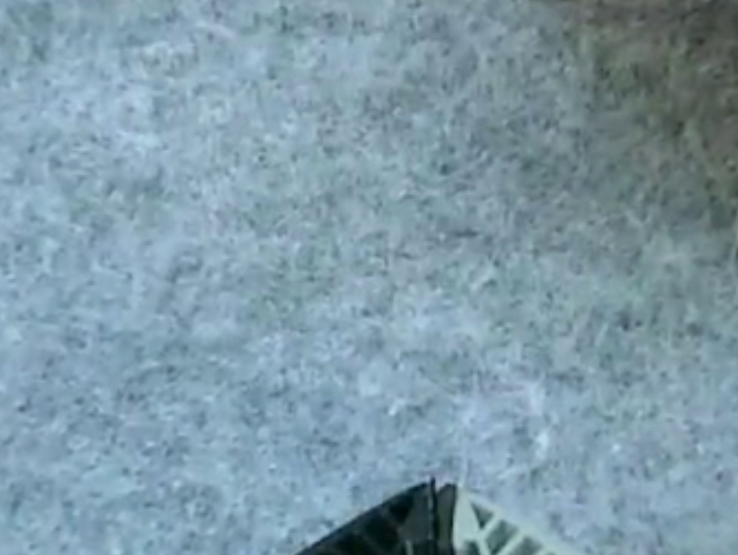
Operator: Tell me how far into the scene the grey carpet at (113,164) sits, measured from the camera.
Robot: 134 mm
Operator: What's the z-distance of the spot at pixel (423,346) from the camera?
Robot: 126 mm
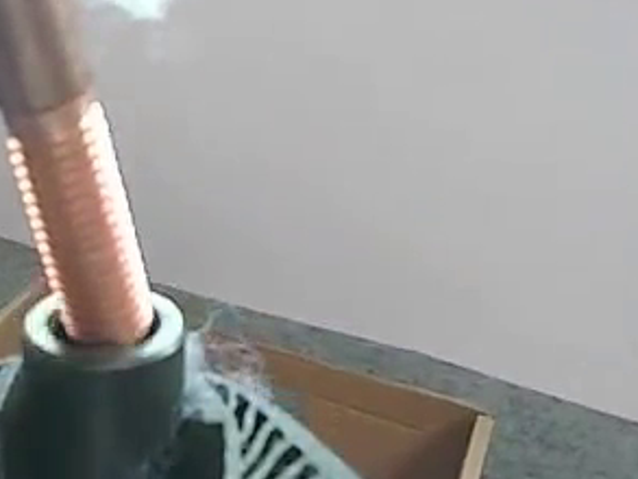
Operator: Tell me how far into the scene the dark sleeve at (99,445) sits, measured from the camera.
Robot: 104 mm
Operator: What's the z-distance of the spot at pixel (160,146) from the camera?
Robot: 492 mm
